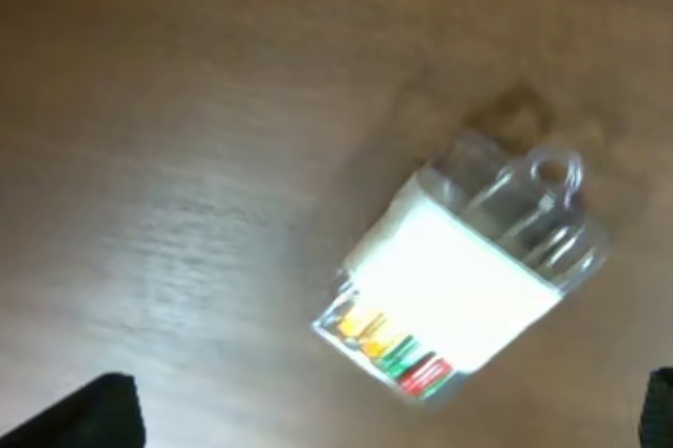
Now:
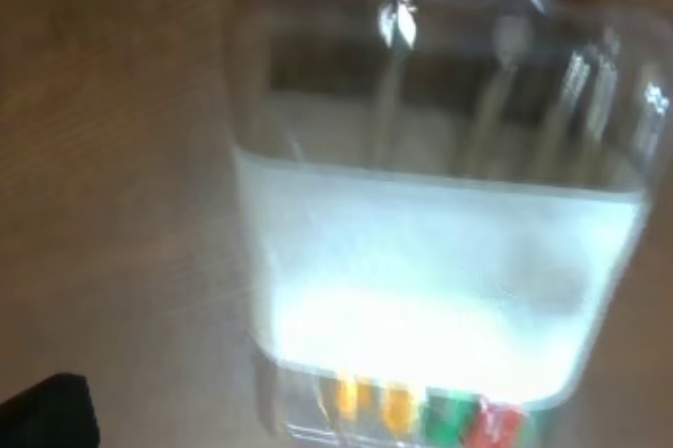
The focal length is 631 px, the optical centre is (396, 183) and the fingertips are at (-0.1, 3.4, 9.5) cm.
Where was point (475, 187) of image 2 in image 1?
[498, 249]
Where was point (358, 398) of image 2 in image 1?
[368, 325]
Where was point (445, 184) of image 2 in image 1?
[486, 241]
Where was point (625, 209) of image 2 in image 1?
[554, 295]
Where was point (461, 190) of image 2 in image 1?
[492, 247]
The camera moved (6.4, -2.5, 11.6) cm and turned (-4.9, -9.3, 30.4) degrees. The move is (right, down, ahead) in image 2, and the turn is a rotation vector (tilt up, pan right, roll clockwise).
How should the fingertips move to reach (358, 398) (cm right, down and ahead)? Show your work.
In image 1: (368, 325)
Lens distortion: small
Corrected for the turn = (368, 325) rotated by (4.9, 9.3, -30.4) degrees = (528, 241)
Shift in x = 528 - 358 = 170 px
Pixels from centre = 528 - 396 = 132 px
Depth = (focal length × move right - pixels from centre × move ahead) / shift = (631 × 6.4 - 132 × 11.6) / 170 = (4038.4 - 1531.2) / 170 = 2507.2 / 170 = 14.7 cm
Right of the camera = (x - centre x) × depth / focal length = (358 - 396) × 14.7 / 631 = -0.9 cm
Down from the camera = (y - centre y) × depth / focal length = (398 - 183) × 14.7 / 631 = 5.0 cm
From the fingertips = (right, down, depth) - fingertips = (-0.9, 5.0, 14.7) - (-0.1, 3.4, 9.5) = (-0.8, 1.6, 5.2) cm
Is that point where the fingertips would close? no
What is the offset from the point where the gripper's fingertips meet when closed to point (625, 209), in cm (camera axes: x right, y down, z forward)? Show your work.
In image 1: (554, 295)
Lens distortion: small
Corrected for the turn = (554, 295) rotated by (4.9, 9.3, -30.4) degrees = (686, 120)
Shift in y = 120 - 209 = -89 px
Pixels from centre = 120 - 183 = -63 px
Depth = (focal length × move down - pixels from centre × move ahead) / shift = (631 × (-2.5) - (-63) × 11.6) / (-89) = (-1577.5 - (-730.8)) / (-89) = -846.7 / (-89) = 9.5 cm
Right of the camera = (x - centre x) × depth / focal length = (625 - 396) × 9.5 / 631 = 3.4 cm
Down from the camera = (y - centre y) × depth / focal length = (209 - 183) × 9.5 / 631 = 0.4 cm
From the fingertips = (right, down, depth) - fingertips = (3.4, 0.4, 9.5) - (-0.1, 3.4, 9.5) = (3.5, -3.0, 0.0) cm
Is that point where the fingertips would close? no
